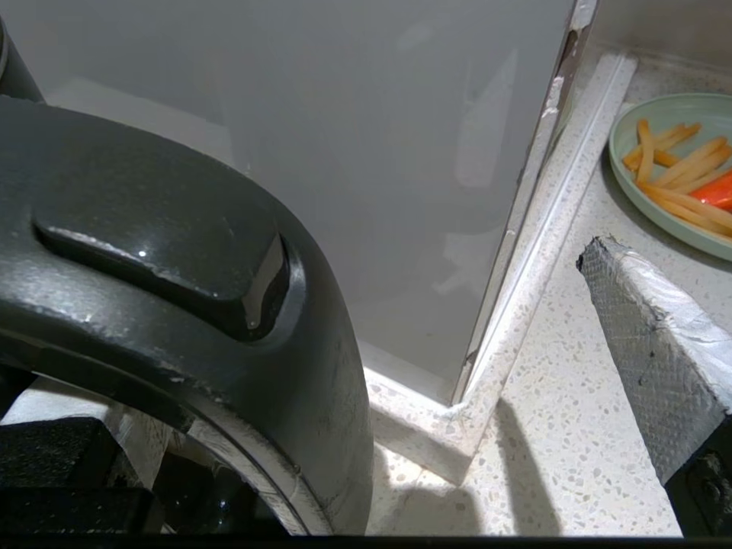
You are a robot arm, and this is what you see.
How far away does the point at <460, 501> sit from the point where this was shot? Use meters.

about 0.246 meters

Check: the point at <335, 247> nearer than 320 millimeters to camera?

yep

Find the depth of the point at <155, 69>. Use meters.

about 0.158 meters

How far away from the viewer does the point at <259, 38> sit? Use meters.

about 0.133 meters

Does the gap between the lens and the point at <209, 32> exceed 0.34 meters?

nope

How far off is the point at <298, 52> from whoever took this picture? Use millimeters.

about 130 millimeters

